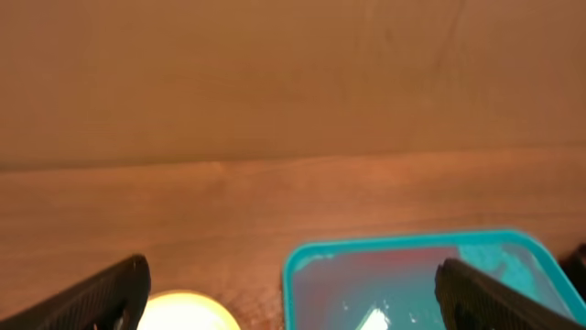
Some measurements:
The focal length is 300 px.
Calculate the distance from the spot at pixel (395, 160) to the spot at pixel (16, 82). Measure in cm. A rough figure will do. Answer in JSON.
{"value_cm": 66}

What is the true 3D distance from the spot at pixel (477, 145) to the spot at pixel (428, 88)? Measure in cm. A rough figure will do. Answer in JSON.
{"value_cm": 21}

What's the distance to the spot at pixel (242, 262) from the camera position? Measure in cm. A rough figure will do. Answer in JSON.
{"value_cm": 46}

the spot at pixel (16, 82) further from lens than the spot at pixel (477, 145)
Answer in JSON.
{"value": false}

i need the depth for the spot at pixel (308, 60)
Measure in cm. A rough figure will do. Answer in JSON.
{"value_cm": 47}

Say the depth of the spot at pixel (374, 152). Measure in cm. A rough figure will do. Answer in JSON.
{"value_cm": 62}

